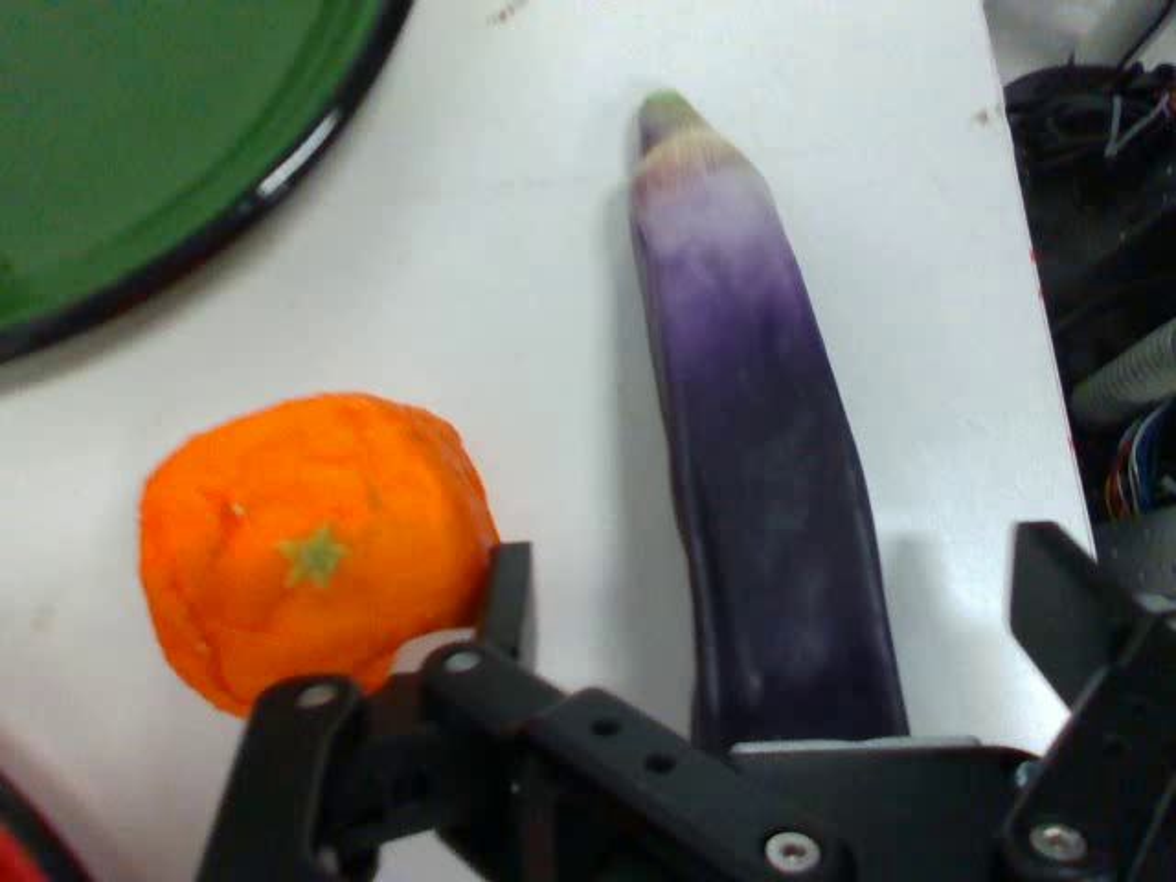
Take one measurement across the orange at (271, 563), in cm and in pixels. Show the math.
Actual size ≈ 5.7 cm
Edges: (148, 602), (483, 497)
Apparent size = √((483 - 148)² + (602 - 497)²) = 351 px
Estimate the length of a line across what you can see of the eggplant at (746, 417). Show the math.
Actual size ≈ 3.3 cm
Edges: (665, 428), (842, 406)
Apparent size = √((842 - 665)² + (428 - 406)²) = 178 px
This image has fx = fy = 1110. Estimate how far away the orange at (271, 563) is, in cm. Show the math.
Depth = focal length · actual size / apparent size = 1110 · 5.7 / 351 = 18.0 cm
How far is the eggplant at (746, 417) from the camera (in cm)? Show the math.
Depth = focal length · actual size / apparent size = 1110 · 3.3 / 178 = 20.6 cm
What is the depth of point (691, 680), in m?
0.217
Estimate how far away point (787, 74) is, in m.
0.241
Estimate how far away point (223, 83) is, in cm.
23.3
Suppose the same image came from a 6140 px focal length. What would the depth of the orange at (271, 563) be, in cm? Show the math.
Depth = focal length · actual size / apparent size = 6140 · 5.7 / 351 = 99.7 cm
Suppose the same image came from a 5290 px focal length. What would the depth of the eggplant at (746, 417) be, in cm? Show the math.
Depth = focal length · actual size / apparent size = 5290 · 3.3 / 178 = 98.1 cm
